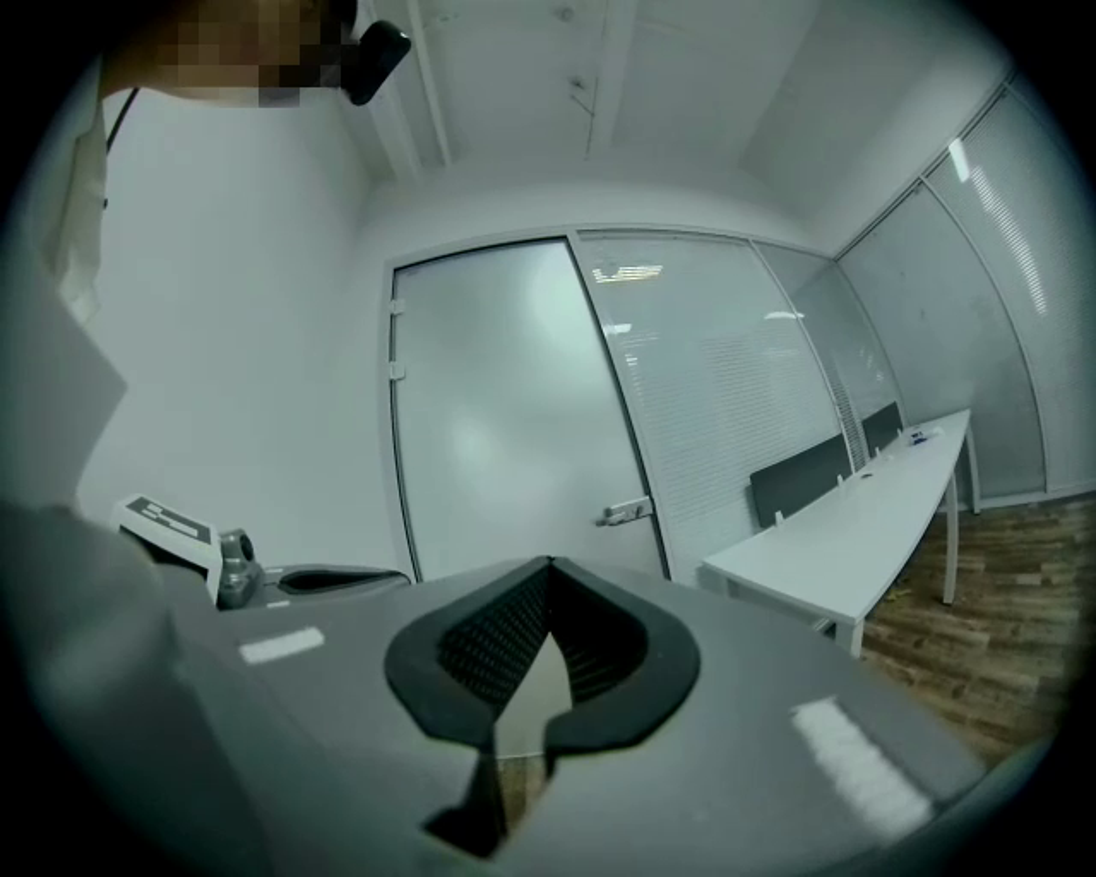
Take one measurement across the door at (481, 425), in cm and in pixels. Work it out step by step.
Physical size ≈ 86.4 cm
Opposite edges: (394, 440), (623, 401)
Size in pixels = sqrt((623 - 394)^2 + (440 - 401)^2) = 232 px
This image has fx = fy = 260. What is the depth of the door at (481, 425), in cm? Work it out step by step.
Distance from the camera = focal length * physical size / size in pixels = 260 * 86.4 / 232 = 96.8 cm
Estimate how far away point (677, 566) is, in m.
0.816
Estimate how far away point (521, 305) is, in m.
1.010
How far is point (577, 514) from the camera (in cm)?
85.0
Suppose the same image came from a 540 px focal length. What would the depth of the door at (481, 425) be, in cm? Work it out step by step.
Distance from the camera = focal length * physical size / size in pixels = 540 * 86.4 / 232 = 201.1 cm
